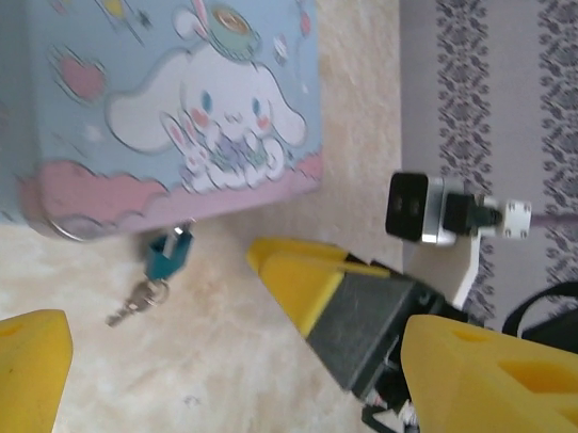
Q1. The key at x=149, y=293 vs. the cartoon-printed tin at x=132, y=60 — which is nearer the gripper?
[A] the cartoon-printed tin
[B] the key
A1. [A]

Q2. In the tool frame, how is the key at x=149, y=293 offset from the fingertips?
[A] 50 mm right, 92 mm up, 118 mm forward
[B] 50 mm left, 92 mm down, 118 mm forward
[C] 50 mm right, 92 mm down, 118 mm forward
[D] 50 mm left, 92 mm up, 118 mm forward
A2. [B]

